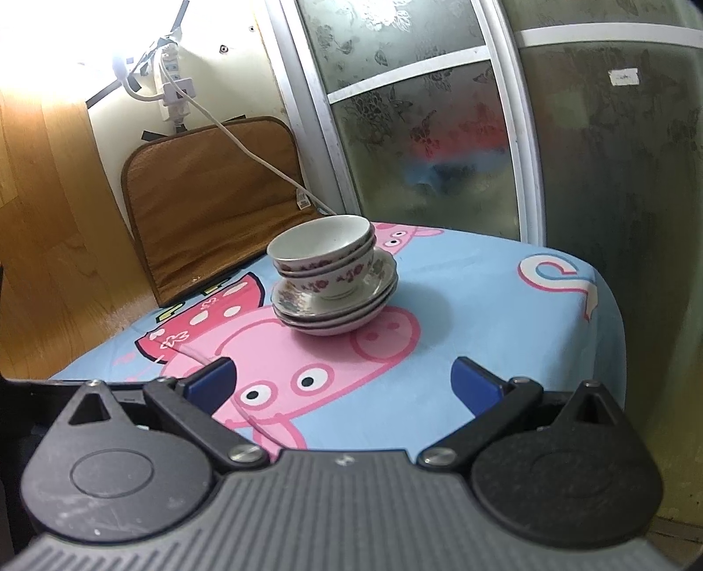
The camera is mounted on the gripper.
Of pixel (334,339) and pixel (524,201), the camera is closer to pixel (334,339).
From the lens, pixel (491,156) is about 0.444 meters away.
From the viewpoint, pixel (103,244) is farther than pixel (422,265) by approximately 0.125 meters.
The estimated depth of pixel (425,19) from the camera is 0.378 meters.
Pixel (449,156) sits 0.505 meters from the camera.
